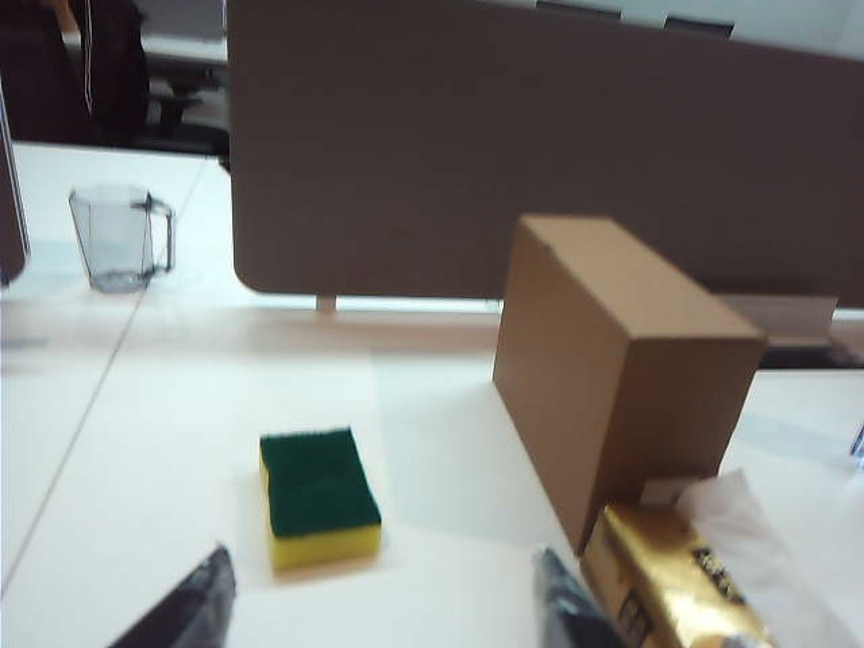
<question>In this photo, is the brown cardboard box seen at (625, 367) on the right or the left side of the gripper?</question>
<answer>right</answer>
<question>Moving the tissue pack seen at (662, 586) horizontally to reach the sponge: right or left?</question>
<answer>left</answer>
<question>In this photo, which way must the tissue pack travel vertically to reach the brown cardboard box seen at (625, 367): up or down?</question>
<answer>up</answer>
